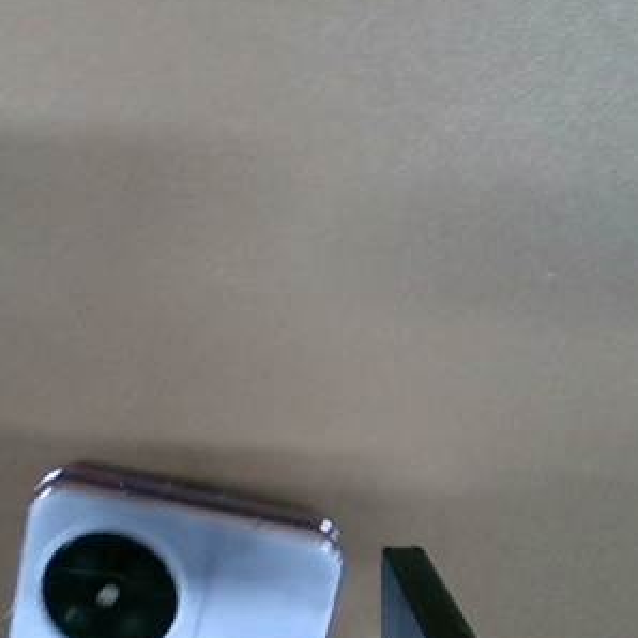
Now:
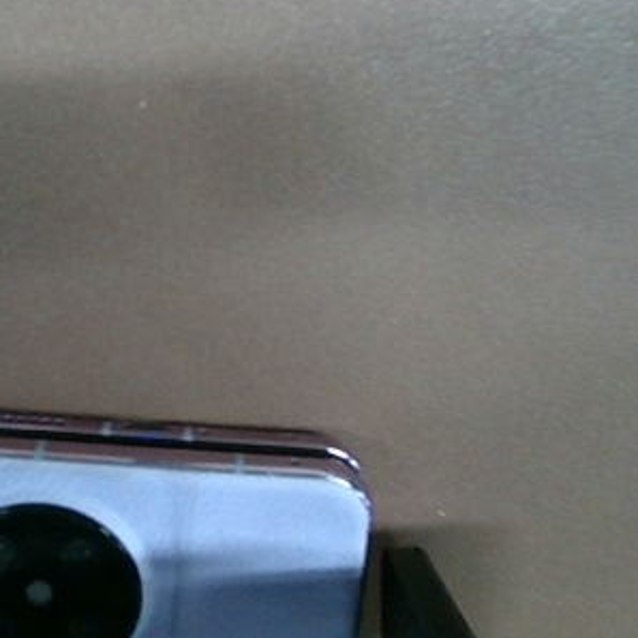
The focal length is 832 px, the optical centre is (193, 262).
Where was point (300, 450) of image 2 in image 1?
[298, 521]
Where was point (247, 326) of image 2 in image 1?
[271, 427]
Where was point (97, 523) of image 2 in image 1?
[153, 551]
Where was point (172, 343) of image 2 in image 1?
[218, 432]
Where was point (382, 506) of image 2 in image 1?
[351, 565]
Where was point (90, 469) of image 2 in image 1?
[153, 514]
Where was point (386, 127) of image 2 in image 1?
[381, 306]
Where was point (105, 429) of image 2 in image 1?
[167, 486]
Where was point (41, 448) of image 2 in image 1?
[121, 496]
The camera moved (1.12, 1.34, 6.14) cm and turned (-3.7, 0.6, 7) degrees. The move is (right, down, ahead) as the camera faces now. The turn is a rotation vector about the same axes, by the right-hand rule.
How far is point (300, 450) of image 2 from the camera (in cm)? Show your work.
In image 1: (298, 521)
Lens distortion: small
Without the rotation = (298, 521) rotated by (3.7, -0.6, -7) degrees = (314, 449)
Parallax in x = 314 − 300 = 14 px
Pixels from centre = 314 − 193 = 121 px
Depth = (focal length × move right − pixels from centre × move ahead) / parallax = (832 × 1.12 − 121 × 6.14) / 14 = (931.84 − 742.94) / 14 = 188.9 / 14 = 13.5 cm
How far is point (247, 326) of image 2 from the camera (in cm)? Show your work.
In image 1: (271, 427)
Lens distortion: small
Without the rotation = (271, 427) rotated by (3.7, -0.6, -7) degrees = (278, 362)
Parallax in y = 362 − 326 = 36 px
Pixels from centre = 362 − 262 = 100 px
Depth = (focal length × move down − pixels from centre × move ahead) / parallax = (832 × 1.34 − 100 × 6.14) / 36 = (1114.88 − 614) / 36 = 500.88 / 36 = 13.9 cm
